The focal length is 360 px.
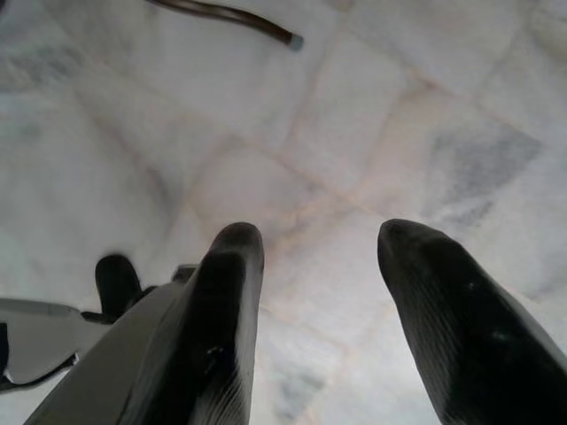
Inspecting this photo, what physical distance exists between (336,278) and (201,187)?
0.962 ft

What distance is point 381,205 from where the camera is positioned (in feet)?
2.09

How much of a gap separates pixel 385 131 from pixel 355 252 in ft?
0.73

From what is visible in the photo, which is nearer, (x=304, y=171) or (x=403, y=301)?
(x=403, y=301)

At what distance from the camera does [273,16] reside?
0.65m

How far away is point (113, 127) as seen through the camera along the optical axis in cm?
66.6

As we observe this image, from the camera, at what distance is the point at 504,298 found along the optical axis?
6.3 cm

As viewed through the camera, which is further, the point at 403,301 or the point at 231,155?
the point at 231,155

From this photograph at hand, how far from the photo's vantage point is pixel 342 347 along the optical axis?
25.01 inches

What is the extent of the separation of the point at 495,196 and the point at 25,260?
34.10 inches

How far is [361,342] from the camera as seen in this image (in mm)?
634

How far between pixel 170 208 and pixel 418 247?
2.049 feet

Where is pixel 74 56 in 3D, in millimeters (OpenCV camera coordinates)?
(-397, -295, 676)

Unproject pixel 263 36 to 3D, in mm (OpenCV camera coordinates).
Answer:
(-37, -320, 653)

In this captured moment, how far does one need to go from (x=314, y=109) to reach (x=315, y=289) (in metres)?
0.32

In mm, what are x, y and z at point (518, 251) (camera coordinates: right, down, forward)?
(410, 70, 623)

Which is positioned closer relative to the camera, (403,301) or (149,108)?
(403,301)

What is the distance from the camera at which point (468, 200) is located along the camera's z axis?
62.9 centimetres

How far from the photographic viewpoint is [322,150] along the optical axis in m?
0.64

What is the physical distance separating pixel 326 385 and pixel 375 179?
1.236 feet

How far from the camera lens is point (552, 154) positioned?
0.62 m
